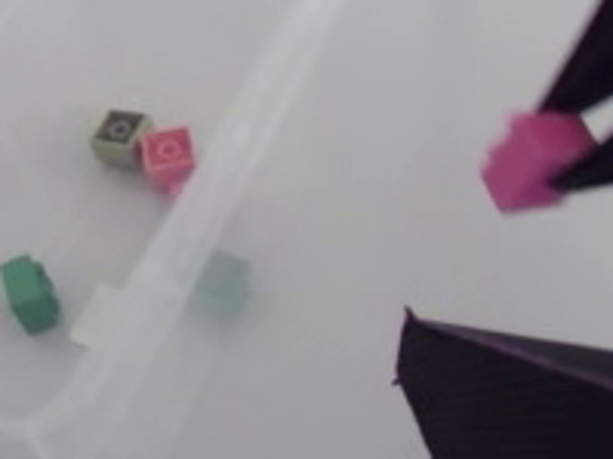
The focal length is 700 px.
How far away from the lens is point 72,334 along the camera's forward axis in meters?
0.38

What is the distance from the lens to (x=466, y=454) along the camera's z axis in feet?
0.30

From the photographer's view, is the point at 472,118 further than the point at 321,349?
Yes

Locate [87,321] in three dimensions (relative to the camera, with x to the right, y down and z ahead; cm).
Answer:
(-12.3, 5.4, 38.3)

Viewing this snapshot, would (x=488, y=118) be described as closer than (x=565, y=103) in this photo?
No

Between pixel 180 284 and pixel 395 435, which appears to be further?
pixel 395 435

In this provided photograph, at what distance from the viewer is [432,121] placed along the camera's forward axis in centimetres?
47.2

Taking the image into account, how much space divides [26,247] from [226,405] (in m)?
0.16

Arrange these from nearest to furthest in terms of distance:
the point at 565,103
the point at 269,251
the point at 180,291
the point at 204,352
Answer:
the point at 180,291 → the point at 565,103 → the point at 204,352 → the point at 269,251

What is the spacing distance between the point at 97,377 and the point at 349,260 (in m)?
0.24

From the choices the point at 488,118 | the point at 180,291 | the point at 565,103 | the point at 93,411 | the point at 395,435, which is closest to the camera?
the point at 93,411

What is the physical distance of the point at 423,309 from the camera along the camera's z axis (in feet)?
1.28

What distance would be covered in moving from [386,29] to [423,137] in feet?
0.38

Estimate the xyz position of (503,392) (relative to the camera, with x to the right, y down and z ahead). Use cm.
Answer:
(2.5, 2.0, 8.3)

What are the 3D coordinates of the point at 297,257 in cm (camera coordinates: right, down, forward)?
(-0.5, 1.6, 41.0)

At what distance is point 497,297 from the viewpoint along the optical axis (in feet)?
1.29

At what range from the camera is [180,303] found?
0.668 ft

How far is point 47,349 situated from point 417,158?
10.19 inches

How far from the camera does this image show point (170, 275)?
7.90 inches

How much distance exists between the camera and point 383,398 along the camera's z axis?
36.0 cm

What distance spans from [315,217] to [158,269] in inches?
9.22

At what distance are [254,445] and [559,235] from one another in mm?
222

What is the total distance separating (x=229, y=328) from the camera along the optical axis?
1.260ft
